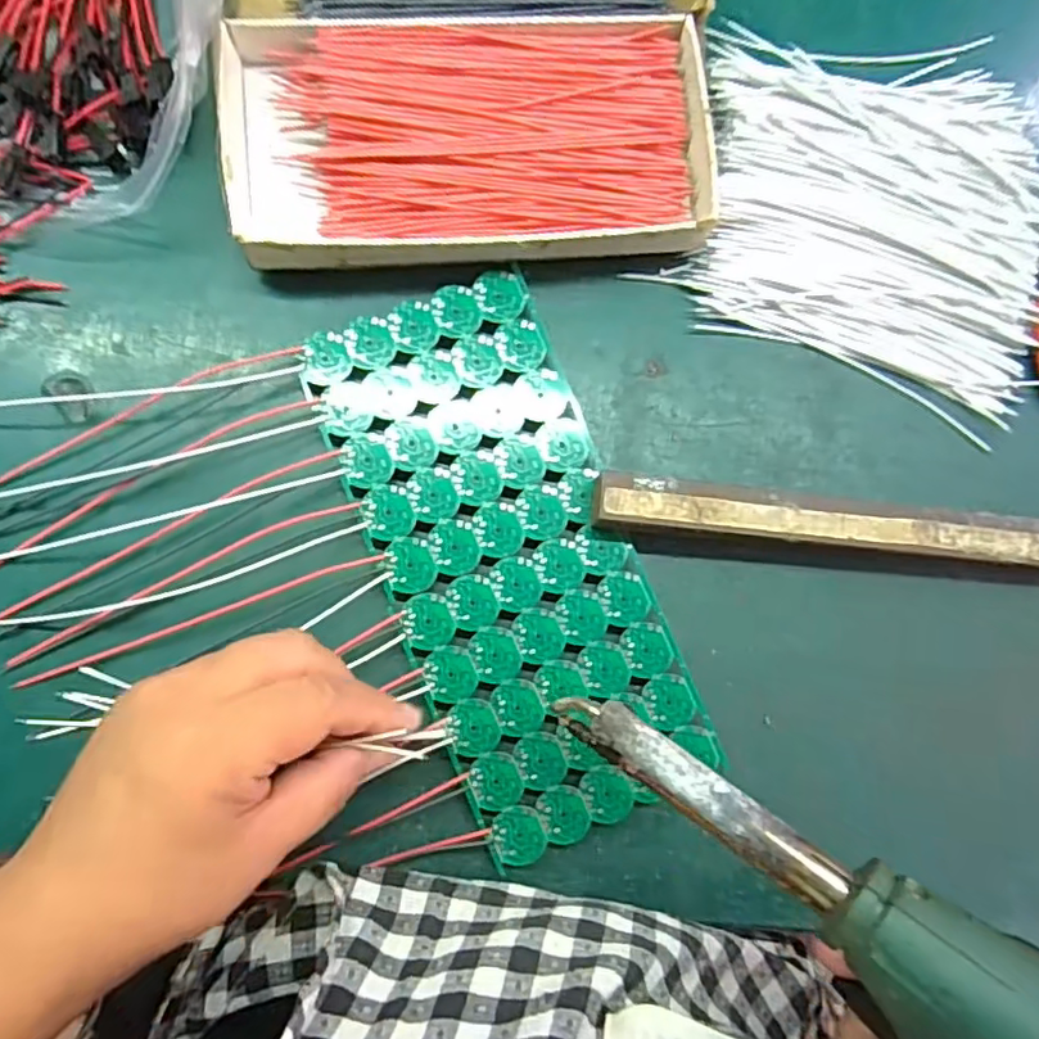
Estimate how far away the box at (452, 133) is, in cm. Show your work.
Endpoints: (218, 146), (714, 139)
Actual size: about 19.6 cm
Apparent size = sqrt((714 - 218)^2 + (146 - 139)^2) = 496 px
Focal length: about 730 px
Depth = focal length * actual size / apparent size = 730 * 19.6 / 496 = 28.8 cm
